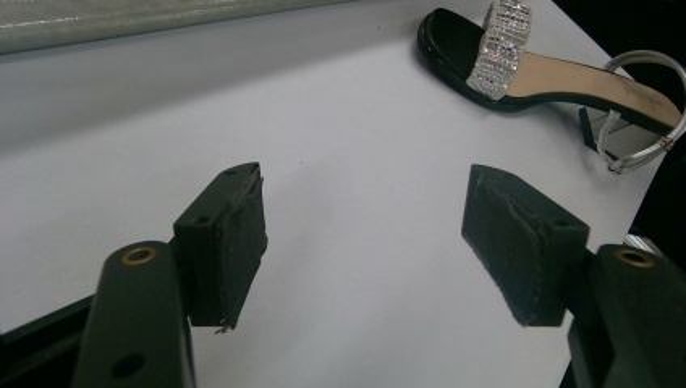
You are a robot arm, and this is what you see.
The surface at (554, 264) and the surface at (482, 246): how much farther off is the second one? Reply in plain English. The front-to-back separation from the surface at (554, 264) back to the surface at (482, 246) is 26 mm.
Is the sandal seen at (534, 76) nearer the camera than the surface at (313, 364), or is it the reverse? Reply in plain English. Measured from the camera, the closer of the sandal seen at (534, 76) and the surface at (313, 364) is the surface at (313, 364).
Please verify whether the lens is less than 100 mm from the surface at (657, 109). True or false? False.
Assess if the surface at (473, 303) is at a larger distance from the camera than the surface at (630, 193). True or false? False.
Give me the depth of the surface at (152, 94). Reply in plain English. The surface at (152, 94) lies at roughly 167 mm from the camera.
